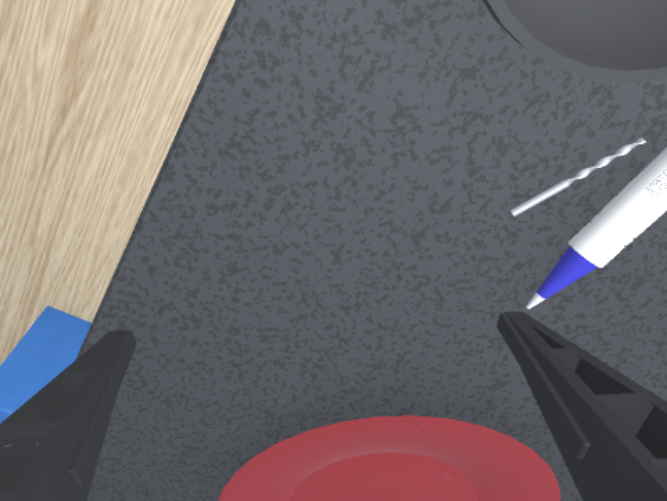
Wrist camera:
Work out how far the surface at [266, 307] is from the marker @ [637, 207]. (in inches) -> 6.2 in
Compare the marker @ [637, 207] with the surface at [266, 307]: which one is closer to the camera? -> the marker @ [637, 207]
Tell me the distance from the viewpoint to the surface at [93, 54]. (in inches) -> 32.5 in
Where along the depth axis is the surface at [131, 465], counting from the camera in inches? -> 10.7 in
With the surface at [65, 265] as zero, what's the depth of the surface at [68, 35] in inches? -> -10.4 in
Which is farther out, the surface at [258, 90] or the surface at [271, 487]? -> the surface at [271, 487]
